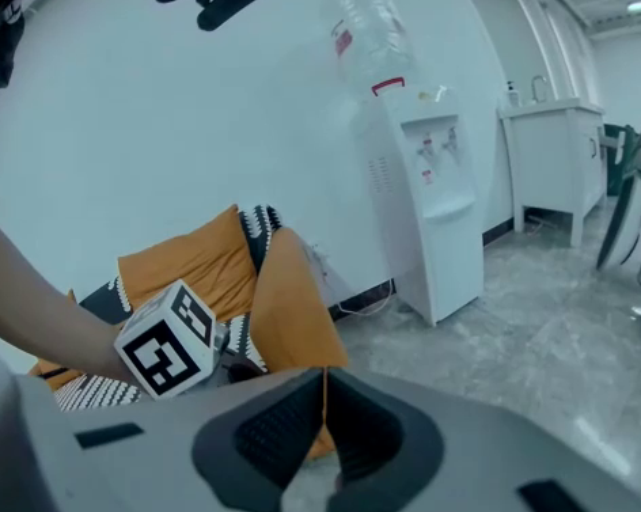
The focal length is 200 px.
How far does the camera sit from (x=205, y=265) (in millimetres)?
581

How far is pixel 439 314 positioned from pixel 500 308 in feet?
0.883

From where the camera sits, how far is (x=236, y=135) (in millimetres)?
696

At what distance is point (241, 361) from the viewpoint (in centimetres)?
22.2

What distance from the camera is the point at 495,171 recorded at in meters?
0.943

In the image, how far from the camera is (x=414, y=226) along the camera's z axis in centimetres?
60.0

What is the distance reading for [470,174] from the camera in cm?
57.1

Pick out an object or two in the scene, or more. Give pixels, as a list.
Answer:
- water dispenser (428,200)
- counter (557,159)
- sofa (287,295)

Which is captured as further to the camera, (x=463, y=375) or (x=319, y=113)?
(x=319, y=113)

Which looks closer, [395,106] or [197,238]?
[395,106]

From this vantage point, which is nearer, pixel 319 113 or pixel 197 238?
pixel 197 238

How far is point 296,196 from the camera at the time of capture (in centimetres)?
80.1

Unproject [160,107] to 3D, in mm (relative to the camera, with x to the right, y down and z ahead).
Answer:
(-639, -596, 600)

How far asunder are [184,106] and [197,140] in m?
0.161

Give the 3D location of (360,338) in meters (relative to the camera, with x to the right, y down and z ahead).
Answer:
(0.170, 0.353, 0.820)

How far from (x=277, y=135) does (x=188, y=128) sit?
0.358 m

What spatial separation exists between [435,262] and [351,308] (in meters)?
0.494

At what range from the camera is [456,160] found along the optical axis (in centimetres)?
54.6
